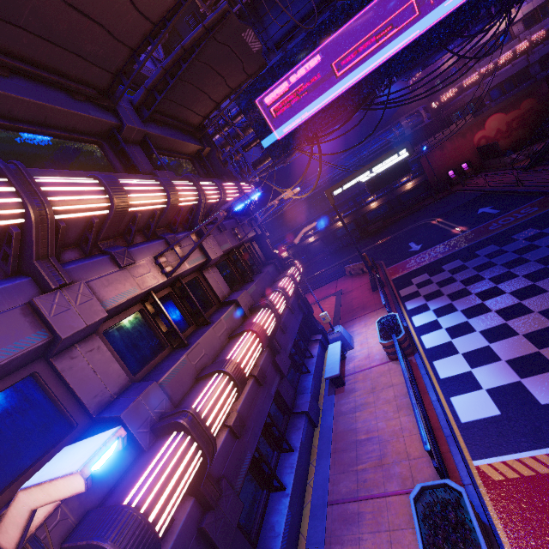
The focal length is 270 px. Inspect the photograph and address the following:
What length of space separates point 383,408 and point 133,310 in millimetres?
8090

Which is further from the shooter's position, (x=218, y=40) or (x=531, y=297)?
(x=531, y=297)

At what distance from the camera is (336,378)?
11.7m

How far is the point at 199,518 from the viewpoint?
4.88 metres

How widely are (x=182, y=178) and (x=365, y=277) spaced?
16.7 m

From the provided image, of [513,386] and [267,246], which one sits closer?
[513,386]

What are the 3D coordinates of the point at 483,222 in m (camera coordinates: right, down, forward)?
(14.53, -3.61, 19.09)

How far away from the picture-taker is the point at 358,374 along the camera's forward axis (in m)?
11.2

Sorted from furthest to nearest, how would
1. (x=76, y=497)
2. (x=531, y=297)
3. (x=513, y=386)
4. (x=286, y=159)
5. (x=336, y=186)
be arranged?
(x=286, y=159) → (x=336, y=186) → (x=531, y=297) → (x=513, y=386) → (x=76, y=497)

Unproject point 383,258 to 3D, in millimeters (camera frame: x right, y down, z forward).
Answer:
(9556, -1387, 23984)

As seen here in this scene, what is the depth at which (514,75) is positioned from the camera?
1225 inches

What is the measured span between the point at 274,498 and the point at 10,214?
8356mm

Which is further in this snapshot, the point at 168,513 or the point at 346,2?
the point at 346,2

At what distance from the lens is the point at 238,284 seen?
1096cm

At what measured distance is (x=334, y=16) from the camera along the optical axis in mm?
14359

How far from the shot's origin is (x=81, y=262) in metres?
5.21

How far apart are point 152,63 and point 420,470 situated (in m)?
17.5

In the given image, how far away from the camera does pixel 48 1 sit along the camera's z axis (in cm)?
524

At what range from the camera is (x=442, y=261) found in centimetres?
1706

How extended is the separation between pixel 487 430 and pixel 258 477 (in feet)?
19.5

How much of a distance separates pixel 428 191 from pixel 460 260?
25142 mm

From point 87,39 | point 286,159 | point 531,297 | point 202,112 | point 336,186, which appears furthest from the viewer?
point 286,159

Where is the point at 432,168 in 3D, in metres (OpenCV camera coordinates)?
(20.23, -13.54, 35.09)
